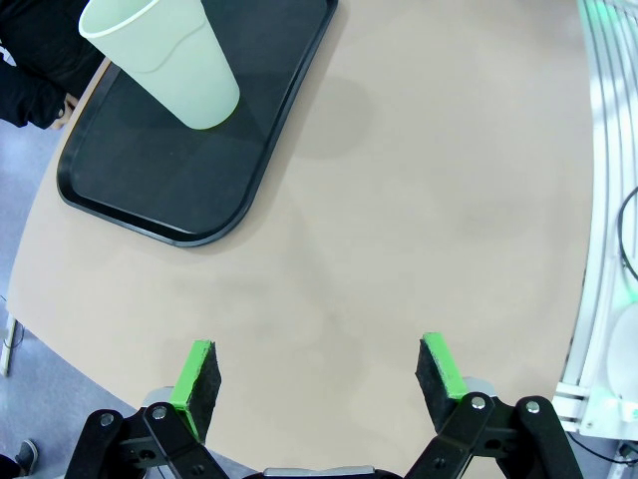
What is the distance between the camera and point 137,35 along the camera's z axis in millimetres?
182

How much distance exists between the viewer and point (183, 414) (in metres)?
0.096

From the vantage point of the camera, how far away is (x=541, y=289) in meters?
0.256

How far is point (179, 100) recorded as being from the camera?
0.899ft

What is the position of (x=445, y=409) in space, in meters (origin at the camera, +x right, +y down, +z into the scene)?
(0.038, 0.050, 0.097)

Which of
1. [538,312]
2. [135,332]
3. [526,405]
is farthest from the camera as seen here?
[135,332]

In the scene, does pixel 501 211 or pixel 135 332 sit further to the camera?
pixel 135 332

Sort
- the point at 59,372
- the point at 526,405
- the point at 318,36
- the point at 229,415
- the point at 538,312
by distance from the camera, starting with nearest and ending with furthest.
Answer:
the point at 526,405, the point at 538,312, the point at 229,415, the point at 318,36, the point at 59,372

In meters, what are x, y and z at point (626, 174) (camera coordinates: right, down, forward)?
(0.456, -0.106, 0.385)

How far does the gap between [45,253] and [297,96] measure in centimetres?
33.8

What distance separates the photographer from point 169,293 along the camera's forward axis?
0.303 m

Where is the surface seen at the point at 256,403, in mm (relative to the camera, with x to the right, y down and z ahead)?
(-50, 129, 273)

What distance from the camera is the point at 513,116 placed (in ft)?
0.950

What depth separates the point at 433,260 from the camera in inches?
10.83

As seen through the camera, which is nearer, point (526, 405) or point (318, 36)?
point (526, 405)

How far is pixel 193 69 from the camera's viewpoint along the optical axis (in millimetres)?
247

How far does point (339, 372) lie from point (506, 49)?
35.9 cm

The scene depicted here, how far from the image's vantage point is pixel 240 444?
267 millimetres

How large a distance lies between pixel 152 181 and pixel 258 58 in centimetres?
16.7

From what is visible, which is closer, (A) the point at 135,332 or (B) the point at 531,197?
(B) the point at 531,197

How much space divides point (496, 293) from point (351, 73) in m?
0.240

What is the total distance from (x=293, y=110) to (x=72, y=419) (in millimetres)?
1649

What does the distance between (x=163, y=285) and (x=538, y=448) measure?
30.7 centimetres
